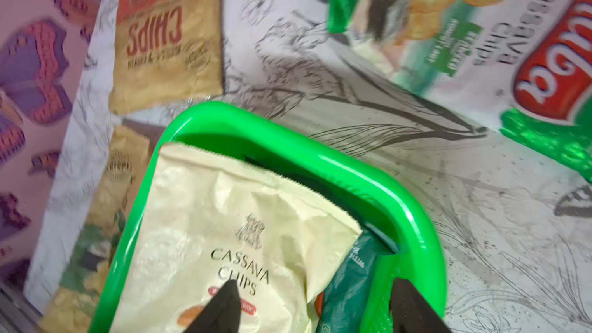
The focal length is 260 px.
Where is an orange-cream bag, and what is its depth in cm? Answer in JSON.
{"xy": [236, 223], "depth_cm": 25.1}
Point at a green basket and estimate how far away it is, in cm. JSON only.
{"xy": [216, 127], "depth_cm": 24.8}
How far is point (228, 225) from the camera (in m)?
0.251
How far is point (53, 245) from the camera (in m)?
0.456
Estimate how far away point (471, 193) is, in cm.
23.9
